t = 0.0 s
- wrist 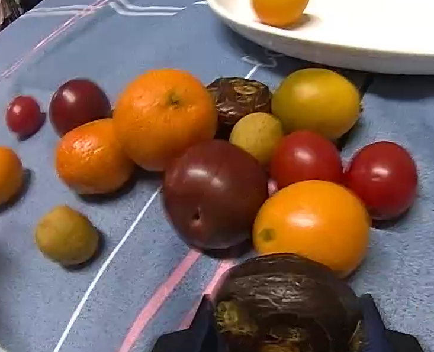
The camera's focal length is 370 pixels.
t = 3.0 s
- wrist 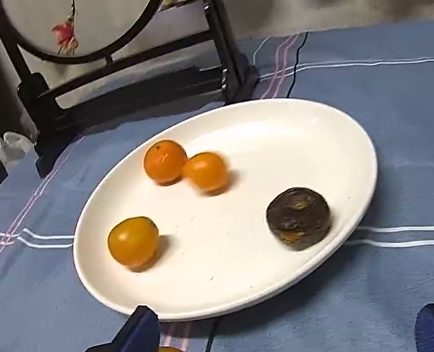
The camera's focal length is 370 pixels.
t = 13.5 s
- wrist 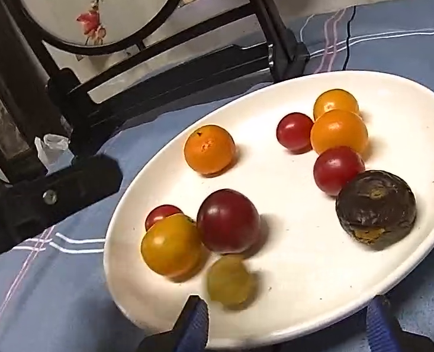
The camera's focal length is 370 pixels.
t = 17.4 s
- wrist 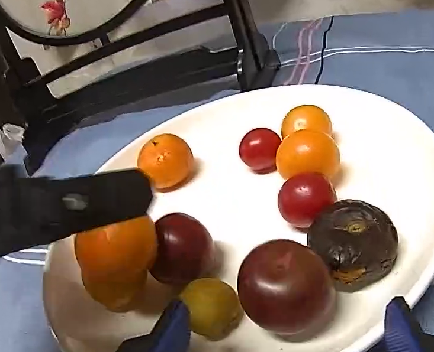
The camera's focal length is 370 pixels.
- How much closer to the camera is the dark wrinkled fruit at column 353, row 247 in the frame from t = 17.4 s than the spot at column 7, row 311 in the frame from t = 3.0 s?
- 6.3 in.
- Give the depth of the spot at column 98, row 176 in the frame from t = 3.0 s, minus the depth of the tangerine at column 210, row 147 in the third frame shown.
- 6.0 in.
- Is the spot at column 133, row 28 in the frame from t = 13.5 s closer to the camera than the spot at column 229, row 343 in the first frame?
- No.
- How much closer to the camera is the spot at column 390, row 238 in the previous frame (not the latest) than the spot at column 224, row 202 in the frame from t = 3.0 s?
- 5.6 in.
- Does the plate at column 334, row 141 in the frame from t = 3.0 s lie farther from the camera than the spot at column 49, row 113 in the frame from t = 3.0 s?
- No.
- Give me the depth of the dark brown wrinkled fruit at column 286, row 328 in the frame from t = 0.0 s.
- 3.6 in.
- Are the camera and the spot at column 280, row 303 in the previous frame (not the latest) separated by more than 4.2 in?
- Yes.
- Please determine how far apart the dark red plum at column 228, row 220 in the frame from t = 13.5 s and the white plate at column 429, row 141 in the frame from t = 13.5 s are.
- 5.4 in.
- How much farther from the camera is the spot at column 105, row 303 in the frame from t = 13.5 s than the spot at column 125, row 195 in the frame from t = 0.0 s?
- 3.3 in.
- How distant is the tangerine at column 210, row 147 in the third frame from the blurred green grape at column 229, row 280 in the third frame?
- 5.5 in.
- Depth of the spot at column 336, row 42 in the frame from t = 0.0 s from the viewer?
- 6.7 in.
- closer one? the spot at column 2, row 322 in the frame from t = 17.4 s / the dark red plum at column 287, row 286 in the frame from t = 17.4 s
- The dark red plum at column 287, row 286 in the frame from t = 17.4 s.
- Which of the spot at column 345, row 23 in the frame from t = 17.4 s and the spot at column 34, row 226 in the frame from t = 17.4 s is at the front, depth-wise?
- The spot at column 34, row 226 in the frame from t = 17.4 s.
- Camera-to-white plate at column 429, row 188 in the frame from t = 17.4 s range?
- 6.5 in.
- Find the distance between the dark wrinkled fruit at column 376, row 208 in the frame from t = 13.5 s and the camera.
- 6.7 in.
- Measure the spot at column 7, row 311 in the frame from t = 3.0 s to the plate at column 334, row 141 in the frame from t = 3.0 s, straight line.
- 14.2 in.
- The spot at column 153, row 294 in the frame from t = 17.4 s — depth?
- 7.9 in.
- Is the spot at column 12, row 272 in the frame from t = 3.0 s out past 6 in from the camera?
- Yes.
